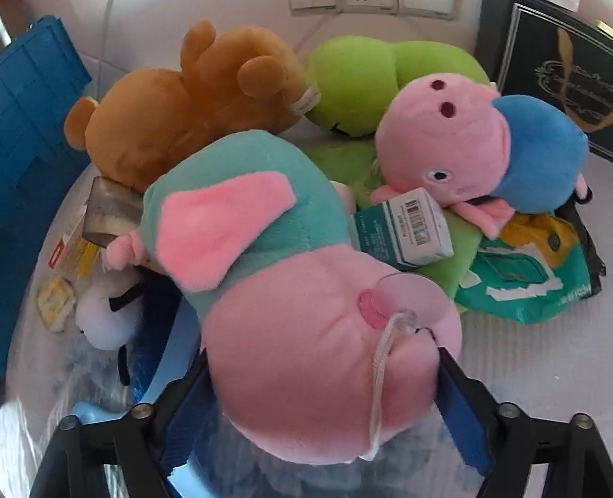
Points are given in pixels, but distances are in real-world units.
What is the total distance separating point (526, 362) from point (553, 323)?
0.047m

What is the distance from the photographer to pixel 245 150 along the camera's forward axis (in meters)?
0.121

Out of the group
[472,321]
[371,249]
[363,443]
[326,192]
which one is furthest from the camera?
[472,321]

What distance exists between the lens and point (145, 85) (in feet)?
0.533

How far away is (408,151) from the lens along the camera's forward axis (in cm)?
14.9

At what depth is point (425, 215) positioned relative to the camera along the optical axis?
0.458 ft

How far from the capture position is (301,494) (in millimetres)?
151

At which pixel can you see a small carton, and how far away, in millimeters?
(402, 228), 147 millimeters

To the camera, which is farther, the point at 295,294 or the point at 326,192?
the point at 326,192

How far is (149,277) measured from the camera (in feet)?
0.679

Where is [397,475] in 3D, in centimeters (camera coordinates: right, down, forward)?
(6.1, 15.6, 14.9)

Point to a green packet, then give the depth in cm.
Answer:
[520,279], 15.7 cm

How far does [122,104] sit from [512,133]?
26.3cm

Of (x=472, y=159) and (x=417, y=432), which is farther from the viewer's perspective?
(x=417, y=432)

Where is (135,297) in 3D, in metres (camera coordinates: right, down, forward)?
(-0.132, 0.034, 0.193)

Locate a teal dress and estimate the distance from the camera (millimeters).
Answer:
(300, 212), 119 millimeters

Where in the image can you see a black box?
(577, 67)

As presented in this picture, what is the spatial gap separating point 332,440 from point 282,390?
2.6 centimetres

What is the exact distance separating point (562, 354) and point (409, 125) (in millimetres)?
221

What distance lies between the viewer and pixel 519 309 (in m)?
0.147

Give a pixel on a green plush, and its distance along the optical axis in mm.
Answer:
[369, 76], 229 mm

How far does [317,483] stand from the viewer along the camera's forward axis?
0.155 m
